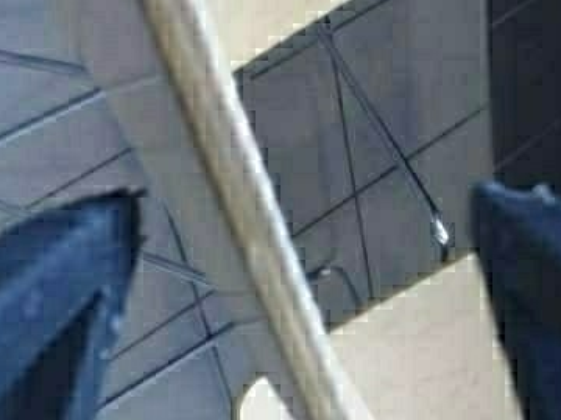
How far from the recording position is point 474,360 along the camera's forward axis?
1.077 metres

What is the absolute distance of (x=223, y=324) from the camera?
1576 millimetres

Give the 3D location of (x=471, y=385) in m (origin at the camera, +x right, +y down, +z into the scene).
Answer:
(0.202, 0.186, 1.102)

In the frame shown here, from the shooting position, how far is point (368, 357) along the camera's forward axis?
3.234ft

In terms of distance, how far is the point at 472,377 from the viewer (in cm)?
109.3

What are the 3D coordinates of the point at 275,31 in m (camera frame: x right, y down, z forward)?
(-0.004, -0.121, 0.698)

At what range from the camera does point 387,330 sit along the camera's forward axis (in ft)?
3.199

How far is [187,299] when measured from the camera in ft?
4.878

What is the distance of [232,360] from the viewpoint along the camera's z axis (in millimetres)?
1630

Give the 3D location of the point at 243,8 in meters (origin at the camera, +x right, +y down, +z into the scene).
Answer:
(-0.024, -0.132, 0.675)

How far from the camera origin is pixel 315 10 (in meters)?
0.699

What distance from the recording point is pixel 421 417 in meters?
1.098
